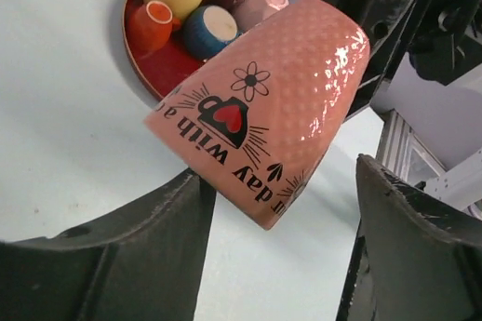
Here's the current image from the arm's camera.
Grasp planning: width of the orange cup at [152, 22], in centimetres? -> About 7.6 centimetres, judging by the image.
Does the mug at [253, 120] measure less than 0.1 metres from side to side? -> Yes.
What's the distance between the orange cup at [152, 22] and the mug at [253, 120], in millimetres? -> Close to 447 millimetres.
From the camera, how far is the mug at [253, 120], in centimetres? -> I'd estimate 13.0 centimetres.
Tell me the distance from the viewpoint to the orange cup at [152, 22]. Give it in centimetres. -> 51.4 centimetres or so.
